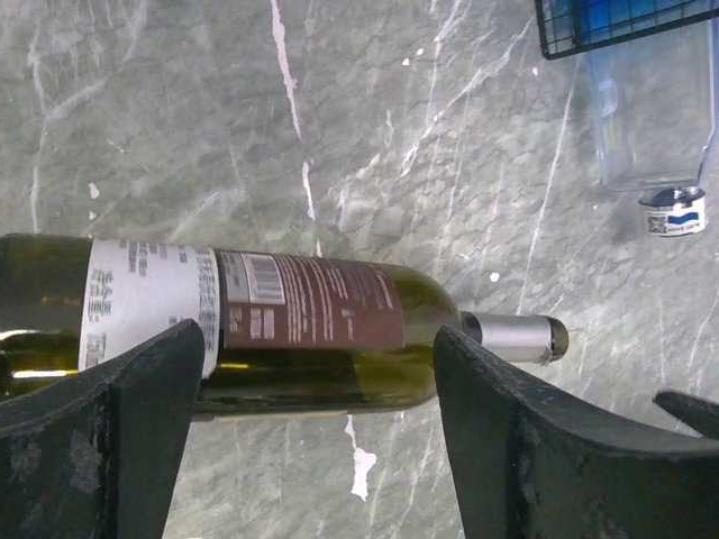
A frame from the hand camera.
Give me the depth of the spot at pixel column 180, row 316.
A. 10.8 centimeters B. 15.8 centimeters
B

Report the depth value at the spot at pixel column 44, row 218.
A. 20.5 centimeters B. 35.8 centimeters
A

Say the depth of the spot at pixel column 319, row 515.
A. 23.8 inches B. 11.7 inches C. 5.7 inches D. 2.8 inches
B

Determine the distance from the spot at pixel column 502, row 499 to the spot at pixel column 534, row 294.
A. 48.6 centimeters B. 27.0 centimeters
B

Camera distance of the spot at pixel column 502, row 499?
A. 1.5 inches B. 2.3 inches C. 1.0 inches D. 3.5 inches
D

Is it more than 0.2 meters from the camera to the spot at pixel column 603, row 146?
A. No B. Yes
B

